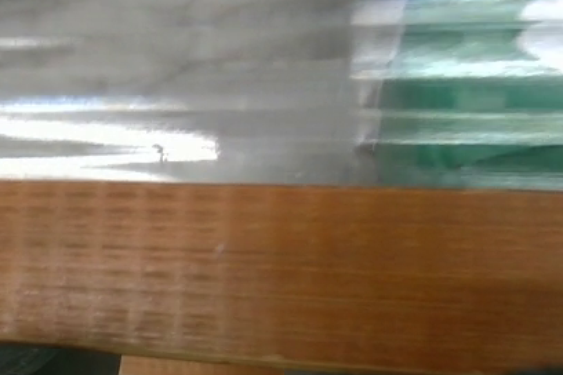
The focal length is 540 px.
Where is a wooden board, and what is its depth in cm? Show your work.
Position in the image: (393, 281)
Edges: (216, 360), (219, 186)
Apparent size = √((219 − 216)² + (360 − 186)²) = 174 px
True size ≈ 2.7 cm
Depth = focal length × true size / apparent size = 540 × 2.7 / 174 = 8.4 cm
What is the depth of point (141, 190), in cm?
9.0
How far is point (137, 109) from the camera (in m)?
0.230
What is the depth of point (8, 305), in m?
0.091
